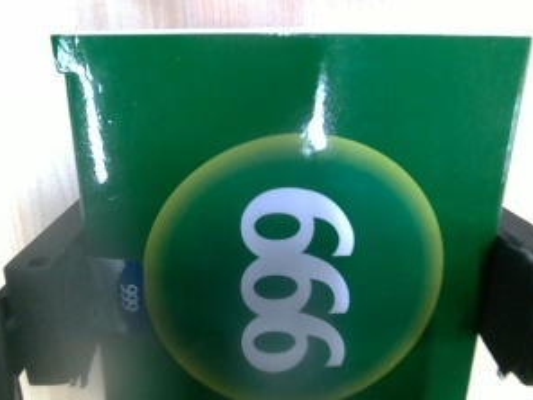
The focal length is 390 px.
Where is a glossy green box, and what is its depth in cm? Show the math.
Location: (287, 148)
Opposite edges: (86, 214), (498, 217)
Size in the image = sqrt((498 - 86)^2 + (217 - 214)^2) = 412 px
True size ≈ 7.7 cm
Depth = focal length * true size / size in the image = 390 * 7.7 / 412 = 7.3 cm
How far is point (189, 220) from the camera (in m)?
0.072
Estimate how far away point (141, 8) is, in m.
0.164
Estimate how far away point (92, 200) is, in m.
0.072
